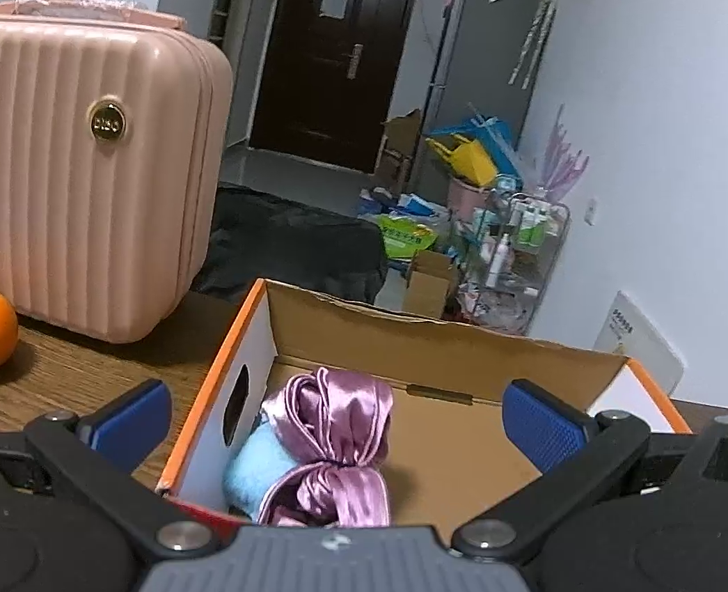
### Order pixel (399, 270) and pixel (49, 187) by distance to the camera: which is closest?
Pixel (49, 187).

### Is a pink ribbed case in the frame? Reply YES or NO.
YES.

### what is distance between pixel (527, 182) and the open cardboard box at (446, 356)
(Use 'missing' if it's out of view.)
218.2 cm.

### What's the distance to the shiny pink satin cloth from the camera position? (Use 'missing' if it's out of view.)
25.4 cm.

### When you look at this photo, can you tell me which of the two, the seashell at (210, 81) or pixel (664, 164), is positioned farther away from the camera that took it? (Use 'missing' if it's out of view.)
missing

